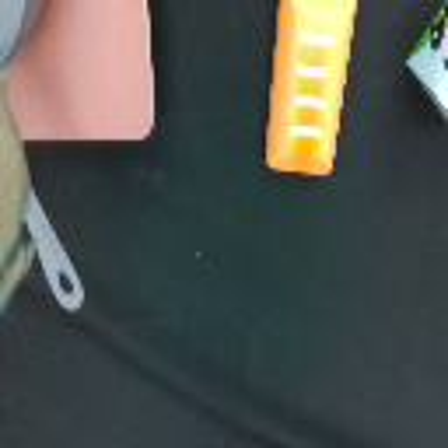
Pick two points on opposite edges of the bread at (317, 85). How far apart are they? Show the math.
True span ≈ 4.4 cm
Edge pixels: (274, 82), (341, 88)
Span in pixels = sqrt((341 - 274)^2 + (88 - 82)^2) = 67 px
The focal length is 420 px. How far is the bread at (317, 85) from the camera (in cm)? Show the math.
Depth = focal length * true span / span in pixels = 420 * 4.4 / 67 = 27.6 cm
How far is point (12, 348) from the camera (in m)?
0.37
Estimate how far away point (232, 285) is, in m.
0.36
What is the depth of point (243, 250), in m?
0.35
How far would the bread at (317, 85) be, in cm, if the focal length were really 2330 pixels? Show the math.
Depth = focal length * true span / span in pixels = 2330 * 4.4 / 67 = 153.0 cm
